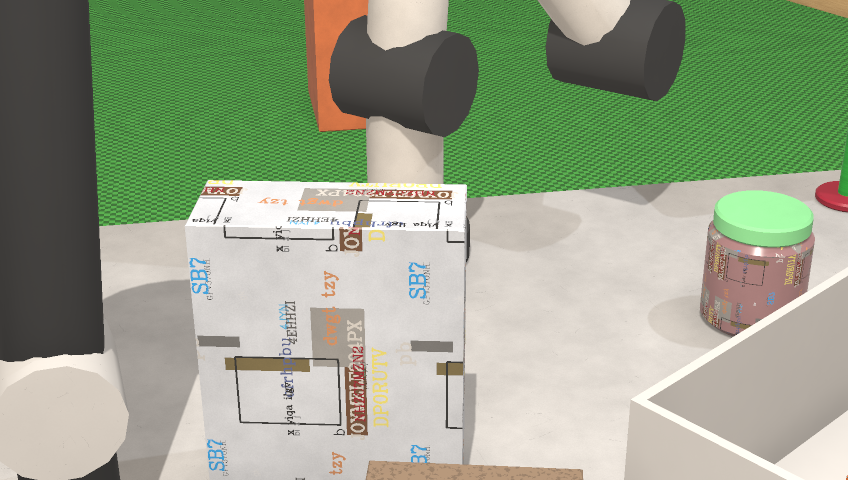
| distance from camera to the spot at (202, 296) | 732 millimetres |
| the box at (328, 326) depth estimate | 736 millimetres |
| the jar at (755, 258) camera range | 935 millimetres |
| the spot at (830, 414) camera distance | 863 millimetres |
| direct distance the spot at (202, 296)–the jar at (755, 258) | 422 millimetres |
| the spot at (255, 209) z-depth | 729 millimetres |
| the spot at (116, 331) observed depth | 987 millimetres |
